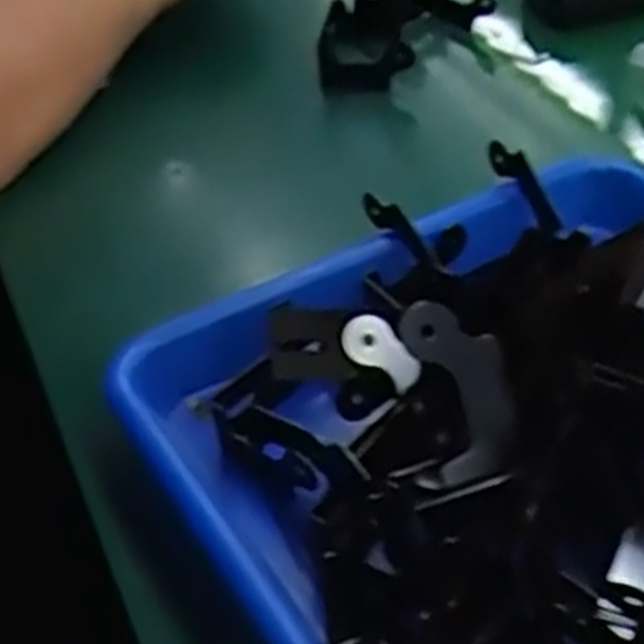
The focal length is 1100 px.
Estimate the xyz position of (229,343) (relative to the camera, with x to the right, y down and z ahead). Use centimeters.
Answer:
(-3.6, 0.8, 43.4)

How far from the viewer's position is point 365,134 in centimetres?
60.9

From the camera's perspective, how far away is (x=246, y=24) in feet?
2.144

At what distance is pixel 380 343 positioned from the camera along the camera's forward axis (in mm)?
365

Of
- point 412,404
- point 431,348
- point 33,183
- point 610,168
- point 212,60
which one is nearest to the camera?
point 431,348

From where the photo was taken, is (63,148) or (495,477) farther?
(63,148)

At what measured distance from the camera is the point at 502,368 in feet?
0.998

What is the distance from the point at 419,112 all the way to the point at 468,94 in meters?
0.029

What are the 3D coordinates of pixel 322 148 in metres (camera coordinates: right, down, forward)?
(0.001, -0.094, 0.611)

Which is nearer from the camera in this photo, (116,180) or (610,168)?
(610,168)

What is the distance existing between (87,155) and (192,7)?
0.142m

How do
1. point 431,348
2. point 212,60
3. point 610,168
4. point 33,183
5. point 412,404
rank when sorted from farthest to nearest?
point 212,60
point 33,183
point 610,168
point 412,404
point 431,348

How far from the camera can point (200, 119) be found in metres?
0.616

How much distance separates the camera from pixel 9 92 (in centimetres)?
57.9

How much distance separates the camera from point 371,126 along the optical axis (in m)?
0.607

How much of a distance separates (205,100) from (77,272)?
119 millimetres

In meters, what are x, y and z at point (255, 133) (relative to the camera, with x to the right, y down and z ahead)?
(-0.036, -0.102, 0.609)

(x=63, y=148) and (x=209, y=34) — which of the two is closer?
(x=63, y=148)

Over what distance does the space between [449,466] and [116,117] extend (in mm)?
379

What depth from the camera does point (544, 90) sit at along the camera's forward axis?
23.68 inches

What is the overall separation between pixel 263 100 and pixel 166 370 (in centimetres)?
24.2

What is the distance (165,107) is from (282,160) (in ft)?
0.237

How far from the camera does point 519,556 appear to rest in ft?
0.997
